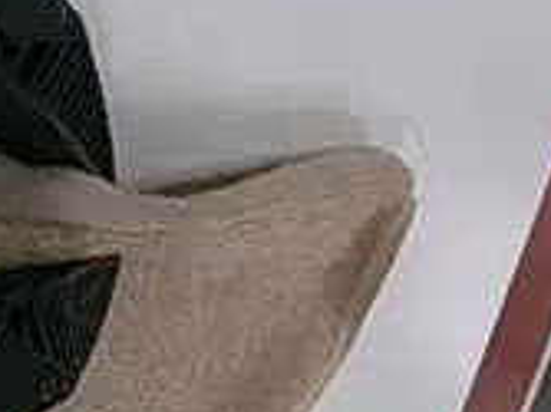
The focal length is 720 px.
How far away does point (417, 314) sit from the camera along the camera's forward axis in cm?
34.5

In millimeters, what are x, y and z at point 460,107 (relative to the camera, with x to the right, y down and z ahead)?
(80, -43, 302)

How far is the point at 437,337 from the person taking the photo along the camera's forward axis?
368 mm

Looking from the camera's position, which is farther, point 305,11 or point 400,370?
point 400,370

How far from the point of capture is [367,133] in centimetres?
26.9

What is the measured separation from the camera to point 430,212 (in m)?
0.318

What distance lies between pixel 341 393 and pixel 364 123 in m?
0.132

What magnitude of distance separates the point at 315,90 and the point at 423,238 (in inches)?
4.38

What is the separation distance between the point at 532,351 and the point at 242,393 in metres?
2.867

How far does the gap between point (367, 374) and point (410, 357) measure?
0.109 ft

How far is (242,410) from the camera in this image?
0.866ft

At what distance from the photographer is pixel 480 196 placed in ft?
1.118

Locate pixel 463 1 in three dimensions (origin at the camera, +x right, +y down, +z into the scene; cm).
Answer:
(7.5, -8.1, 27.5)

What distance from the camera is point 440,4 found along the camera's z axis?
267 mm

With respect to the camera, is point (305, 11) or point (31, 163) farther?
point (305, 11)

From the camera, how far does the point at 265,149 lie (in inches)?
9.46

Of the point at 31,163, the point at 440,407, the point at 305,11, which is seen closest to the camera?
the point at 31,163

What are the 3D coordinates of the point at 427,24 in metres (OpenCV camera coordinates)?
(0.058, -0.069, 0.267)

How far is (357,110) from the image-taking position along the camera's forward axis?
26.0cm

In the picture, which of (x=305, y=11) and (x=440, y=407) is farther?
(x=440, y=407)

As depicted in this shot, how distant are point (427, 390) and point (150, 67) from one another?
0.841 ft

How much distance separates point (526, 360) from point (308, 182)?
288.7 cm

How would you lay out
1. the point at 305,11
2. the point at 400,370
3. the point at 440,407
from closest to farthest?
the point at 305,11
the point at 400,370
the point at 440,407
